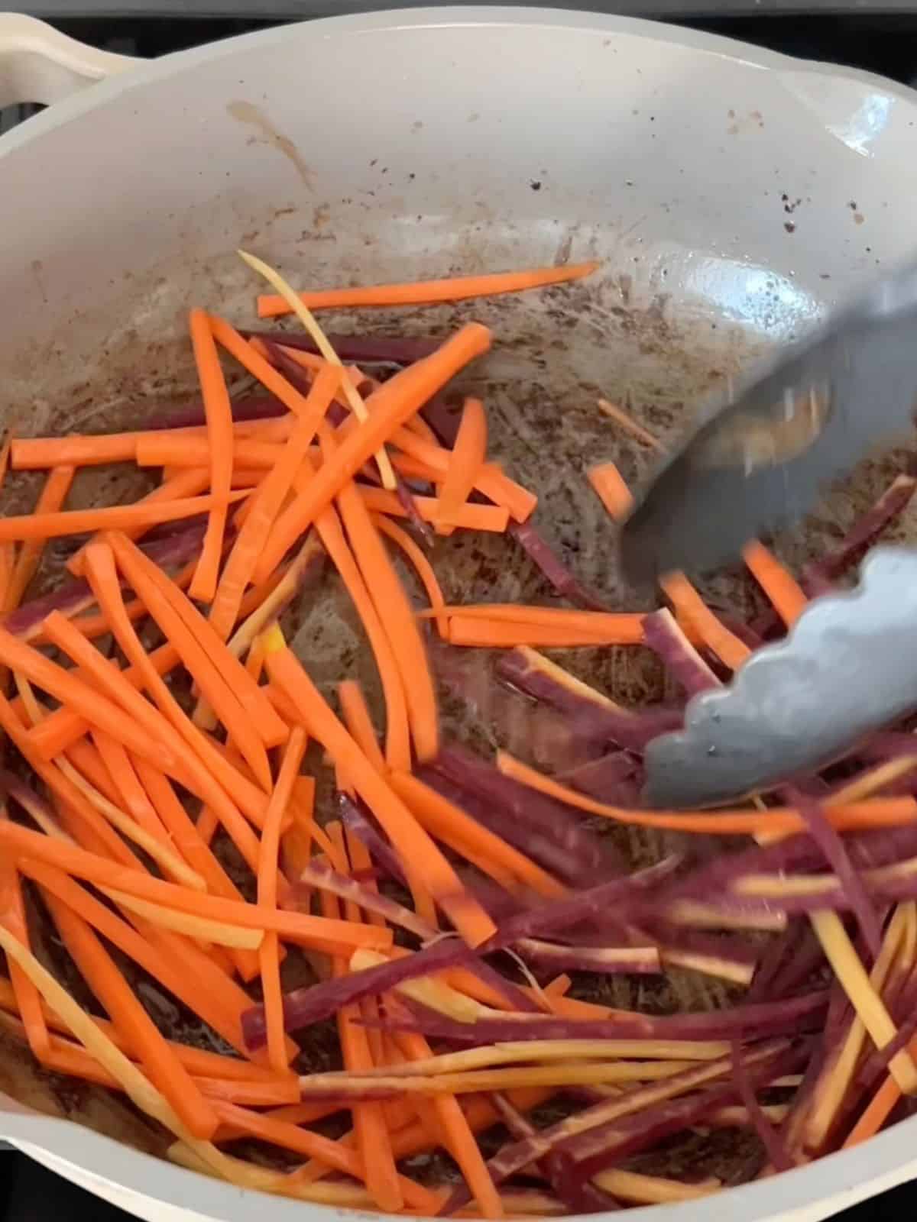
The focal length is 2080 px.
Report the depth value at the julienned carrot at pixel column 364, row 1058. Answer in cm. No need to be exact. 40 centimeters
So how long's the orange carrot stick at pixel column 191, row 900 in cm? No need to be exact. 8 centimeters
